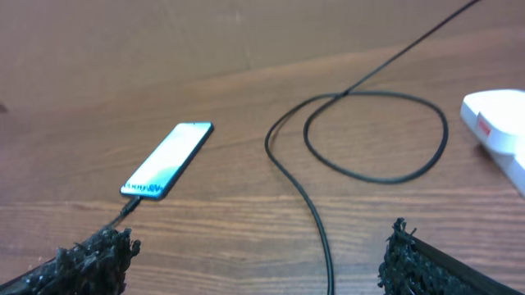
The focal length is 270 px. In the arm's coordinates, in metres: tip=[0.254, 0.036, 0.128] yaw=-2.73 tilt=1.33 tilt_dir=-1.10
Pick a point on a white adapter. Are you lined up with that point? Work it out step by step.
White adapter: at (505, 110)
Spot straight below the gripper: below the image
Offset right in the image ≈ 0.204 m
Offset up in the image ≈ 0.155 m
Image right, in the arm's axes = (cos(yaw), sin(yaw)) = (cos(-2.73), sin(-2.73)) = (-0.916, -0.400)
Image up, in the arm's axes = (-sin(yaw), cos(yaw)) = (0.400, -0.916)
Move = offset right × image right + offset up × image up = 0.204 × (-0.916, -0.400) + 0.155 × (0.400, -0.916) = (-0.125, -0.224) m
Target = tip + move = (0.254, 0.036) + (-0.125, -0.224) = (0.129, -0.188) m
Length of the move = √((-0.125)² + (-0.224)²) = 0.257 m
Lined up (within 0.02 m)? 0.257 ≥ 0.02, so no
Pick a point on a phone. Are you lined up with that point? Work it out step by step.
Phone: at (150, 183)
Spot straight below the gripper: below the image
Offset right in the image ≈ -0.187 m
Offset up in the image ≈ 0.195 m
Image right, in the arm's axes = (cos(yaw), sin(yaw)) = (cos(-2.73), sin(-2.73)) = (-0.916, -0.400)
Image up, in the arm's axes = (-sin(yaw), cos(yaw)) = (0.400, -0.916)
Move = offset right × image right + offset up × image up = -0.187 × (-0.916, -0.400) + 0.195 × (0.400, -0.916) = (0.249, -0.104) m
Target = tip + move = (0.254, 0.036) + (0.249, -0.104) = (0.503, -0.068) m
Length of the move = √(0.249² + (-0.104)²) = 0.270 m
Lined up (within 0.02 m)? 0.270 ≥ 0.02, so no
